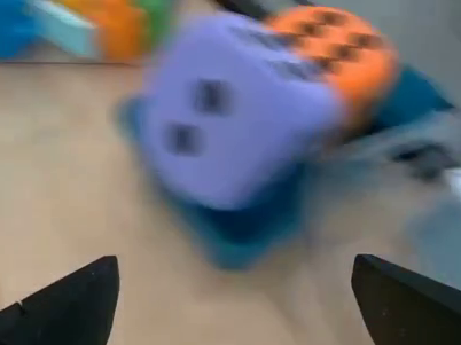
1. How much more must the gripper move forward for its fingers to be level with the small blue brick at (68, 31), in cm? Leave out the unit.
25.5
2. What lateral correction lines the TCP up with the small blue brick at (68, 31), in cm? Leave out the unit. Count left as positive.
+12.5
3. up or down in the picture so the gripper points at the small blue brick at (68, 31)
up
